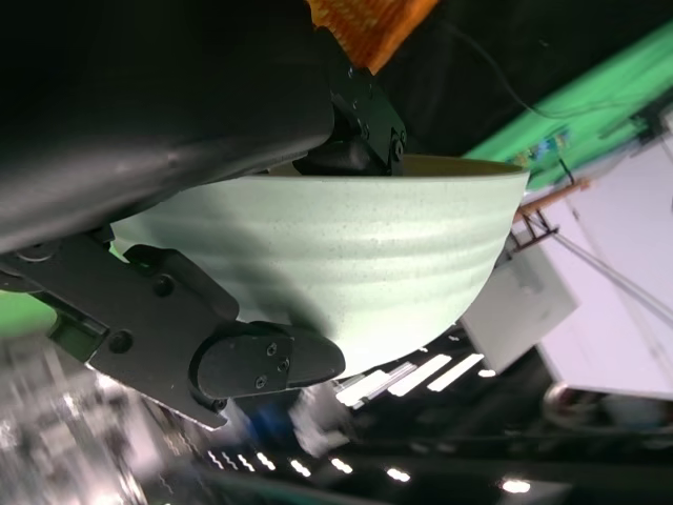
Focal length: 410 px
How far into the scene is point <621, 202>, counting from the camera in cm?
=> 125 centimeters
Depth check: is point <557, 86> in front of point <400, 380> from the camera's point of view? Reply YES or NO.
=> YES
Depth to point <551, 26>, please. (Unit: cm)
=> 59 centimeters
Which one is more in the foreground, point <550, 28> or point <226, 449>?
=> Point <550, 28>
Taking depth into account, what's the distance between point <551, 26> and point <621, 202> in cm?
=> 87 centimeters
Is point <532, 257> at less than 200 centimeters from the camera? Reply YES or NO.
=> YES
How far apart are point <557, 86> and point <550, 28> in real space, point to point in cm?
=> 8 centimeters
